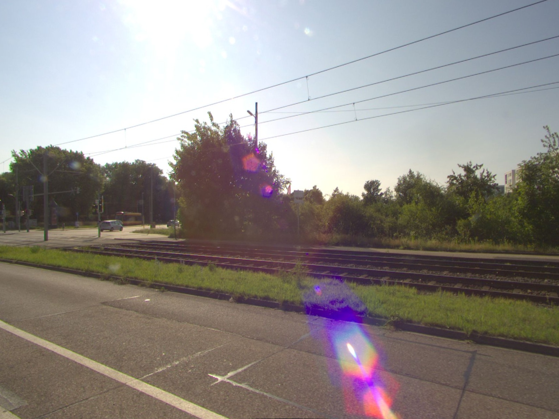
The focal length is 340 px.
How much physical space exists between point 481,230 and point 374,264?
1059 centimetres

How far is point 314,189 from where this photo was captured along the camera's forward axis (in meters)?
49.3

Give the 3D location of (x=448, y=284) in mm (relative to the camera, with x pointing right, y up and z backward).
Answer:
(4478, -1903, -8950)

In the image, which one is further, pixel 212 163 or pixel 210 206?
pixel 210 206

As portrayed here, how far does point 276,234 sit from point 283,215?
7.30ft

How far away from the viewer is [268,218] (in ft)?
97.5

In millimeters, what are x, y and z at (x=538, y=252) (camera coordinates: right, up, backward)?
(12376, -2002, -16118)

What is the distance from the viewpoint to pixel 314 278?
9.56m

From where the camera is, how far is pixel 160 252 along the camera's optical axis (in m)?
17.5

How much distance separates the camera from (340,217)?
25.1m

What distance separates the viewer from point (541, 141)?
53.7 feet

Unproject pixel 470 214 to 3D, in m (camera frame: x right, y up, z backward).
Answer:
(12.18, -0.30, -21.60)

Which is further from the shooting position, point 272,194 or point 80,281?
point 272,194

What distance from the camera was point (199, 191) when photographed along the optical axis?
31345mm

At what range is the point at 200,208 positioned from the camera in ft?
108

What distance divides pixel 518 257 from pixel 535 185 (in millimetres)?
5491

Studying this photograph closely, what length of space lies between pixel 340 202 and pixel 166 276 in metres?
18.0

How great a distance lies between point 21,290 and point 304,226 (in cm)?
2028

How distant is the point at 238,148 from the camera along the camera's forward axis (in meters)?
28.5

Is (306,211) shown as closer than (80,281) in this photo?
No

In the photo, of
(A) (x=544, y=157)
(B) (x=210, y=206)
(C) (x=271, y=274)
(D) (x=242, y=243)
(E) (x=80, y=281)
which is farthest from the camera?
(B) (x=210, y=206)

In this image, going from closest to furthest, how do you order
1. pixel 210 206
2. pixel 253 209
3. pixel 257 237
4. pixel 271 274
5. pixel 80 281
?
pixel 80 281
pixel 271 274
pixel 257 237
pixel 253 209
pixel 210 206

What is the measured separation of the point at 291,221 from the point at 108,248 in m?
12.8
